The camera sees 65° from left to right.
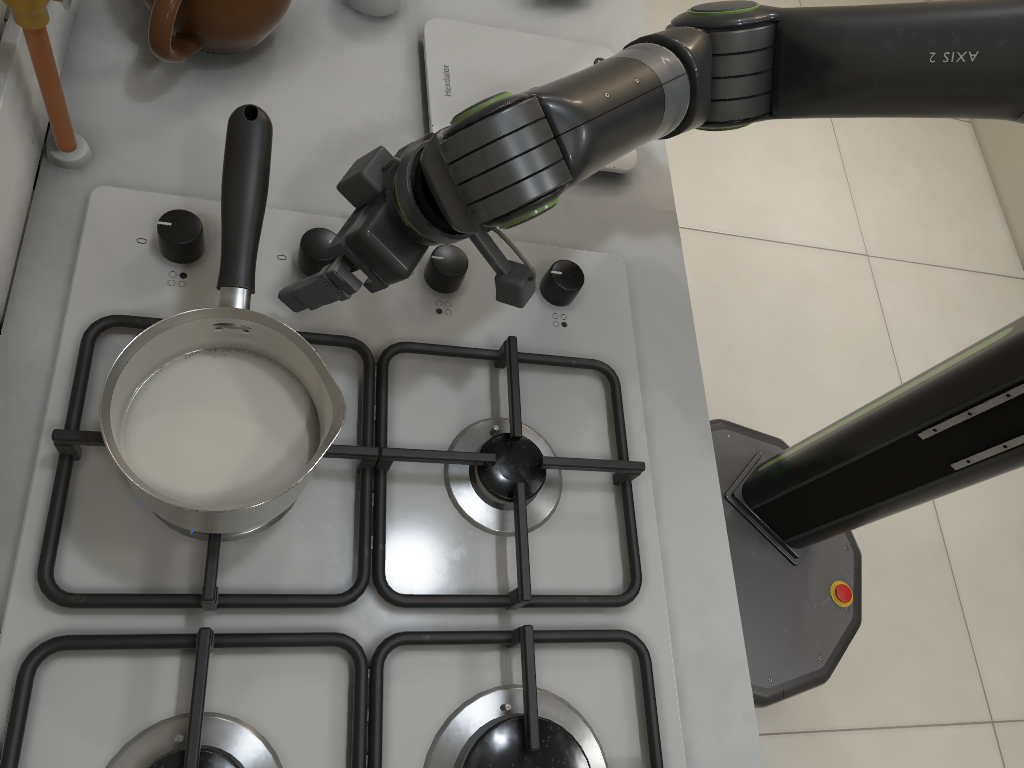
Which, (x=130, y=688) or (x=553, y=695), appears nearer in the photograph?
(x=130, y=688)

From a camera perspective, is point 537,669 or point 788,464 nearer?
point 537,669

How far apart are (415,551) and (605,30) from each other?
0.647 meters

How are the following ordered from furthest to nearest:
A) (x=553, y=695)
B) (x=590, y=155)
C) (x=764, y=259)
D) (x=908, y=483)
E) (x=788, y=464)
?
(x=764, y=259) → (x=788, y=464) → (x=908, y=483) → (x=553, y=695) → (x=590, y=155)

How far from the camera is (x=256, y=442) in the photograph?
54.9 cm

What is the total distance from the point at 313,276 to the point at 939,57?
483mm

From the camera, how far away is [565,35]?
907 millimetres

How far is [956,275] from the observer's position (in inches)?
92.04

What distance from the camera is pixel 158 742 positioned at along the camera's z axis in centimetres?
51.3

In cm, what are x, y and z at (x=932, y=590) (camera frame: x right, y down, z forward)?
(97.0, 47.6, 186.3)

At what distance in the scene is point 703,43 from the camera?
2.050ft

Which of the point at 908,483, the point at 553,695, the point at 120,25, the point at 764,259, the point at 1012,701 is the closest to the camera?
the point at 553,695

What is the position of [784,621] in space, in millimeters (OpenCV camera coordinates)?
(480, 419, 1423)

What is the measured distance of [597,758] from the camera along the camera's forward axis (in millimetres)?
589

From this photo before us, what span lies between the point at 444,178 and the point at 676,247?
0.372m

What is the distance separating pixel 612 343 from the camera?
0.748 meters

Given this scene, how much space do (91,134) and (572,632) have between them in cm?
57.0

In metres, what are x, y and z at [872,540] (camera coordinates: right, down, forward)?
(0.835, 0.362, 1.870)

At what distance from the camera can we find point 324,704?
0.553 metres

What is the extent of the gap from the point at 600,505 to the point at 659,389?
136 mm

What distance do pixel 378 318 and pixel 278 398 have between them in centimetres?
14.6

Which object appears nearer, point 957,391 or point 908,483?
point 957,391

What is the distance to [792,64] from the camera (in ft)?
2.109
